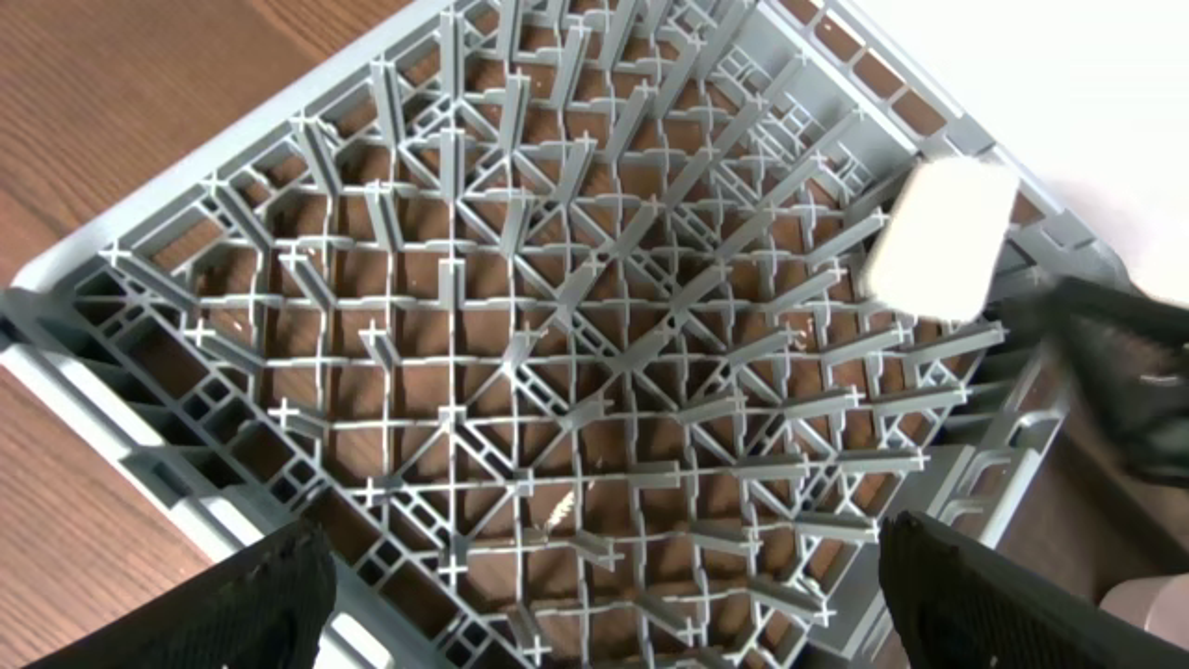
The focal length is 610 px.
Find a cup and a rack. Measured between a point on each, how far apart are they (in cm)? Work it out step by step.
Cup: pixel (944, 231), depth ≈ 37.1 cm
Rack: pixel (112, 354), depth ≈ 33.4 cm
Offset across the image ≈ 49.2 cm
Depth offset = 37.1 - 33.4 = 3.7 cm
Total distance = sqrt(offset across the image^2 + depth offset^2) = sqrt(49.2^2 + 3.7^2) = 49.3 cm
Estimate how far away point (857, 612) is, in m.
0.356
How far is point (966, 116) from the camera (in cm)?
41.5
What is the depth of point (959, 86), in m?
0.504
